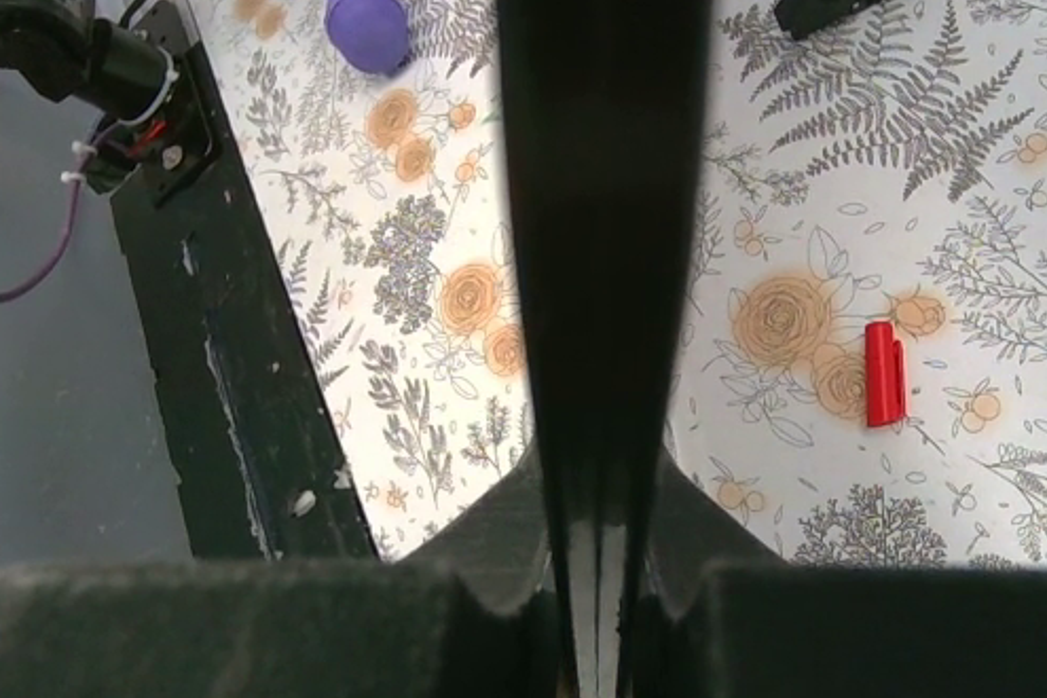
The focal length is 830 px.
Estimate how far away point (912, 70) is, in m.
0.364
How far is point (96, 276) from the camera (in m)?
0.622
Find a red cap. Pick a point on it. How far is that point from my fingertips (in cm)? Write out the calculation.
Where the fingertips would meet: at (604, 423), depth ≈ 14.9 cm
Red cap: at (887, 392), depth ≈ 32.2 cm
Forward = object depth - fingertip depth = 32.2 - 14.9 = 17.3 cm
Right of the fingertips ≈ 10.8 cm
Down from the fingertips ≈ 1.0 cm
Straight-line distance = √(forward² + right² + down²) = √(17.3² + 10.8² + 1.0²) = 20.4 cm
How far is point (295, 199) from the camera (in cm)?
53.5
